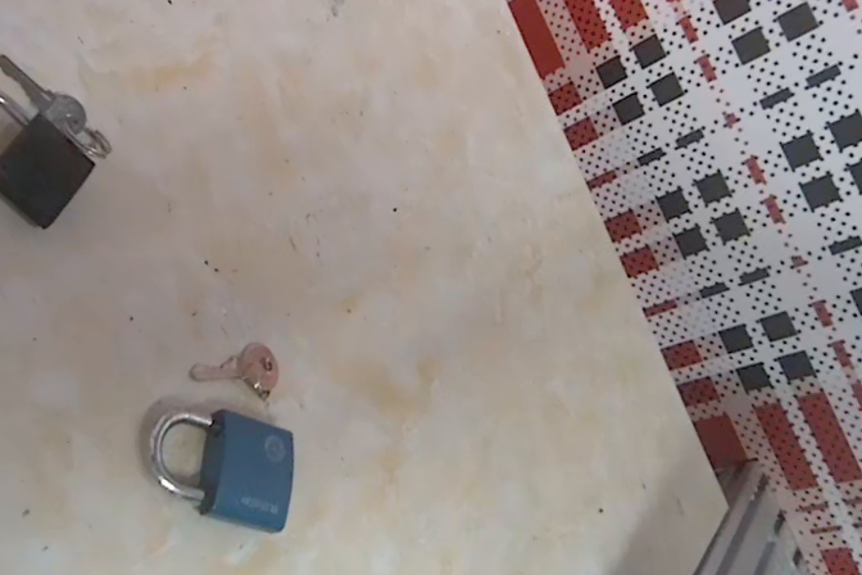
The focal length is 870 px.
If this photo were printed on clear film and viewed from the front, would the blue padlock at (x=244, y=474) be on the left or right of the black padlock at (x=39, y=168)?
right

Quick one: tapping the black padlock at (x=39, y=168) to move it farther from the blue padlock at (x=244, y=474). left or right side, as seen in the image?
right

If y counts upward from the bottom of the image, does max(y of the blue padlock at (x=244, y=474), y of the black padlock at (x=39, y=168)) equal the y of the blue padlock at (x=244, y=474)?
no

